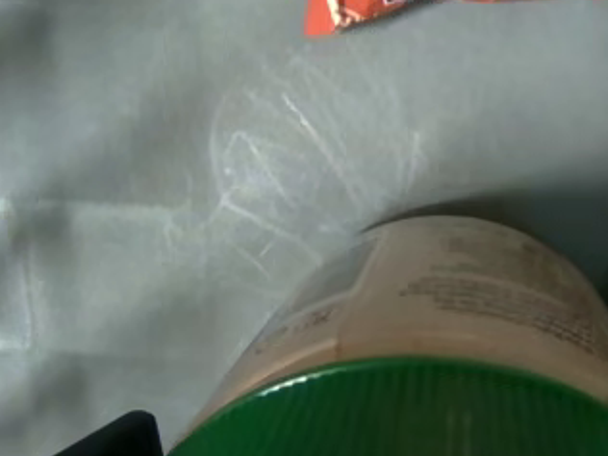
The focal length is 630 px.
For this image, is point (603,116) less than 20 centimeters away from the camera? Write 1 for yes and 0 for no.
1
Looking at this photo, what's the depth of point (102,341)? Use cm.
14.0 centimeters.
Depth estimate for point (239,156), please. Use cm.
12.2 centimeters.
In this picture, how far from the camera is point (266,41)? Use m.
0.115 meters.
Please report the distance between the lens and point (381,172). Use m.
0.116 meters.
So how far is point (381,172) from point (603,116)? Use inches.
1.6 inches.
